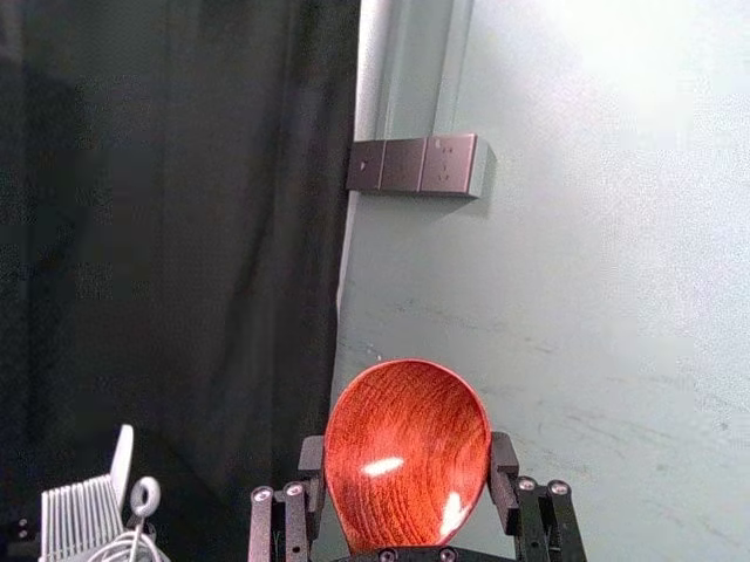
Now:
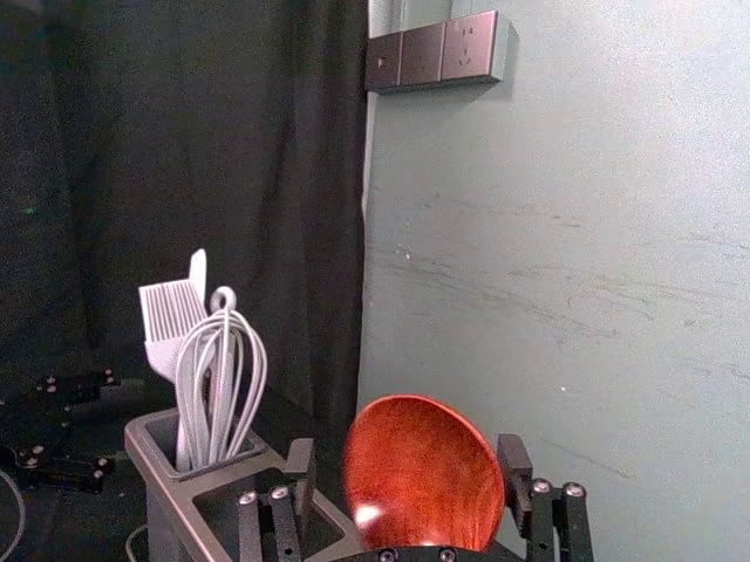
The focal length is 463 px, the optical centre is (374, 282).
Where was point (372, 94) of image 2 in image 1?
[353, 193]
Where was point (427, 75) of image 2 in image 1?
[407, 184]
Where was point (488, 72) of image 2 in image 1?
[465, 189]
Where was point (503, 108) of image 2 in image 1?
[479, 224]
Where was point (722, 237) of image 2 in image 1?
[692, 383]
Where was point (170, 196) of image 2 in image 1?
[137, 285]
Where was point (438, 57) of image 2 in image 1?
[419, 170]
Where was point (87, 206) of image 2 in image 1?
[45, 295]
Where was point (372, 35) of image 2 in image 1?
[356, 139]
